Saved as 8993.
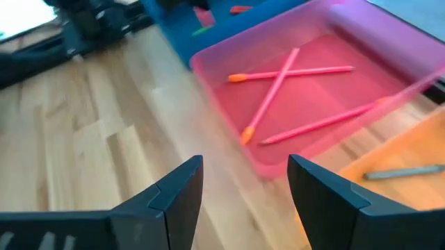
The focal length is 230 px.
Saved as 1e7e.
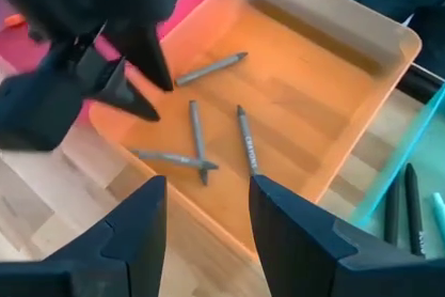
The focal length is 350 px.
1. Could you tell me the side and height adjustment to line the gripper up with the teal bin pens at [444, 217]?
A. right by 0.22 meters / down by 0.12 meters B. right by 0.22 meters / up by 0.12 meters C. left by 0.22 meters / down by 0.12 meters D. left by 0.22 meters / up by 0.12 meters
A
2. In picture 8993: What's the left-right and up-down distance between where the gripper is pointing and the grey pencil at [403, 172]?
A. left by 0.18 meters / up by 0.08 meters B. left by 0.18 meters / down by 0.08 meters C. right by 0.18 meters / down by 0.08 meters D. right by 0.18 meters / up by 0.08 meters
C
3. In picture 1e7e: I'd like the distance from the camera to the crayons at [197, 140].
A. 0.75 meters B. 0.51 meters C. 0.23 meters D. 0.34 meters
D
